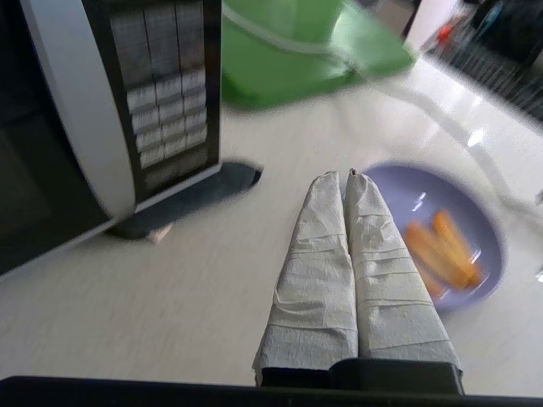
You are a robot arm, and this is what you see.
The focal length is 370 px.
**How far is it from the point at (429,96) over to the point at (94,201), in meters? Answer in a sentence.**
The direct distance between the point at (429,96) and the point at (94,201) works out to 0.535 meters.

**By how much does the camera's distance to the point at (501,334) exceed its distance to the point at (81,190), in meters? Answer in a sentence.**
The depth offset of the point at (501,334) relative to the point at (81,190) is 0.061 meters.

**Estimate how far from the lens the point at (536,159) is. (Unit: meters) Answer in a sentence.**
The depth at the point at (536,159) is 0.541 meters.

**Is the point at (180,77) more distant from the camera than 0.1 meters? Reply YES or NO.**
YES.

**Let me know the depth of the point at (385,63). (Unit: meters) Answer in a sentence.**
From the lens, the point at (385,63) is about 0.606 meters away.

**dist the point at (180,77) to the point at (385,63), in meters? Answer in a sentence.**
The actual distance between the point at (180,77) and the point at (385,63) is close to 0.433 meters.

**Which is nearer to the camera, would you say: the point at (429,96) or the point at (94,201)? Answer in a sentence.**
Looking at the point at (429,96) and the point at (94,201), the camera sits closer to the point at (94,201).

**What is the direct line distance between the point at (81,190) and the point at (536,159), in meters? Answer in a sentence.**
The distance separating the point at (81,190) and the point at (536,159) is roughly 0.621 meters.

